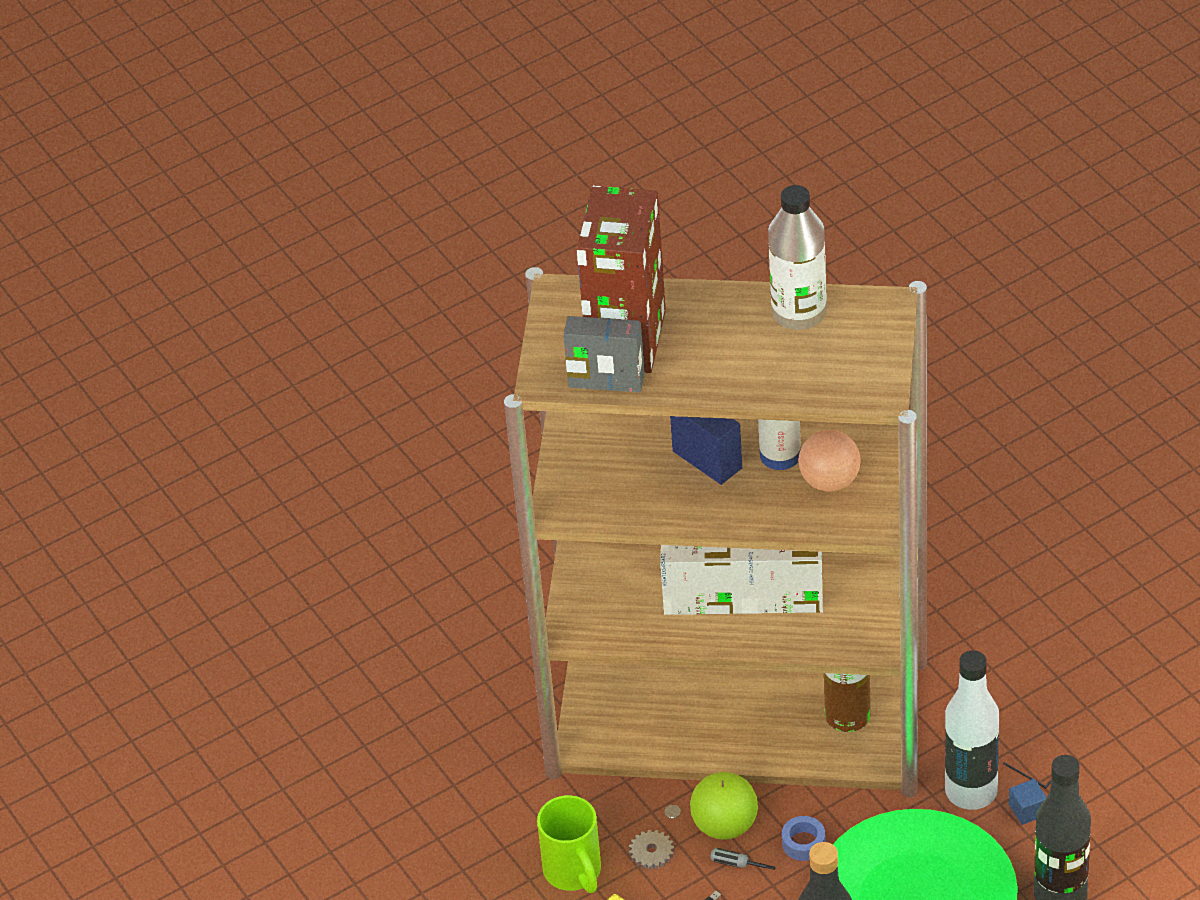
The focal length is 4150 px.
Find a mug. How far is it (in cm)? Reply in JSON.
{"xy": [569, 843], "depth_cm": 462.2}
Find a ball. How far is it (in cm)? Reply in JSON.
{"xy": [829, 460], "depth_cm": 445.2}
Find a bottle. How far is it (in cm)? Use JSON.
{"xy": [797, 262], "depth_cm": 430.5}
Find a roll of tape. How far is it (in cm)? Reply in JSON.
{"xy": [800, 827], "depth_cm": 471.6}
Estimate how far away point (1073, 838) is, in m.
4.52
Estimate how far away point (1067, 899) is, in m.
4.61
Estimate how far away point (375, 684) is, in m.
4.91
